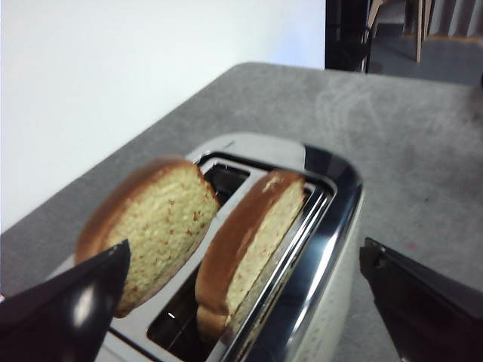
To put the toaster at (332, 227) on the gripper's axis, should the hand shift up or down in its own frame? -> down
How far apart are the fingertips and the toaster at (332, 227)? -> 10.7 cm
